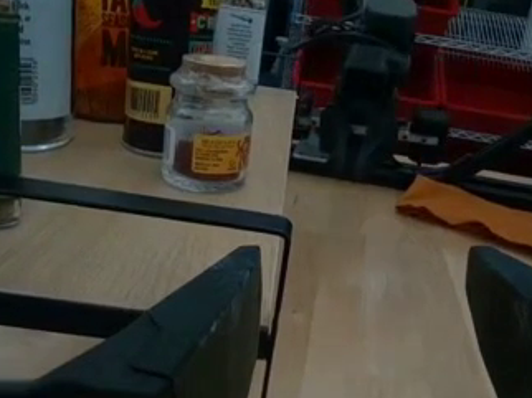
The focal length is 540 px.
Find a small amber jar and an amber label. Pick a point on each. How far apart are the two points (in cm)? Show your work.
Small amber jar: pixel (210, 114), depth ~ 24.3 cm
Amber label: pixel (218, 157), depth ~ 24.8 cm
Difference in the image plane ~ 1.9 cm
Depth difference = 24.8 - 24.3 = 0.5 cm
Straight-line distance = sqrt(difference in the image plane**2 + depth difference**2) = sqrt(1.9**2 + 0.5**2) = 2.0 cm
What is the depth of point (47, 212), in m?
0.208
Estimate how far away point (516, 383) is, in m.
0.086
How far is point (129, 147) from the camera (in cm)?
29.0
